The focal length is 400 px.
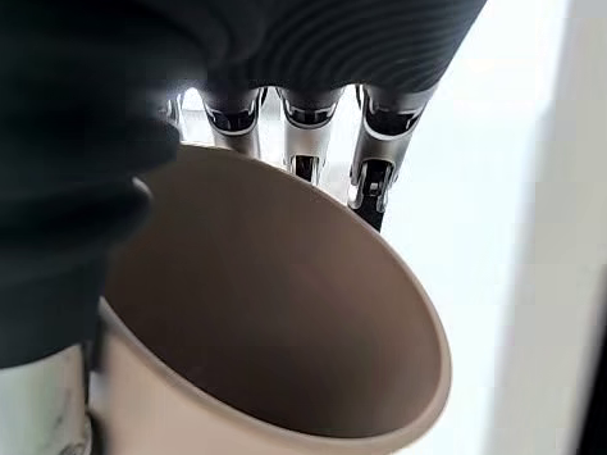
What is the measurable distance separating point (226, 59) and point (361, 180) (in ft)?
0.335

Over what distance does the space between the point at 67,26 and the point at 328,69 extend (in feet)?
0.183

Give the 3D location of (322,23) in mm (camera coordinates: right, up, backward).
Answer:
(3, 34, -73)

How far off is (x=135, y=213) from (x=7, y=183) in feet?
0.066

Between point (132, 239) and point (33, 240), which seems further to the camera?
point (132, 239)

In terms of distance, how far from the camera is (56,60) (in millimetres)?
42

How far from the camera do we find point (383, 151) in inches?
5.68

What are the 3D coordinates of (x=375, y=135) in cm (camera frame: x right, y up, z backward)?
(2.3, 3.0, -13.9)

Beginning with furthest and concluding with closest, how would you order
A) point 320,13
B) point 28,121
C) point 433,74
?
point 433,74 > point 320,13 > point 28,121

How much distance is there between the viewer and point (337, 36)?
77mm

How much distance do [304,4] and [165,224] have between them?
87 millimetres

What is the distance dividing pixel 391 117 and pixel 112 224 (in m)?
0.095

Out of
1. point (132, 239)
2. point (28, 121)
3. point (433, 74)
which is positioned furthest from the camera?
point (132, 239)

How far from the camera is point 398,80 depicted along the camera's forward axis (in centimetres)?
9.6

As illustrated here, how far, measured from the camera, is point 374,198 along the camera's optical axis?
16.3 centimetres

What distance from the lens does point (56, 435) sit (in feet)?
0.211

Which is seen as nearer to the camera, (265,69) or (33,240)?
(33,240)

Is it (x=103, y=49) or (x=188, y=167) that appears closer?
(x=103, y=49)

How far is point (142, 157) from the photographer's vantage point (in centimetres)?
5.7

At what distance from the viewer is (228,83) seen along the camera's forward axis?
0.089m

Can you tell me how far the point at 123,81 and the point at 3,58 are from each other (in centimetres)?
1.3

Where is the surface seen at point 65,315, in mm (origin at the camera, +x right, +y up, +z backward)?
(-35, -13, -57)

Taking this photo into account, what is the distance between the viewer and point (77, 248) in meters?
0.053
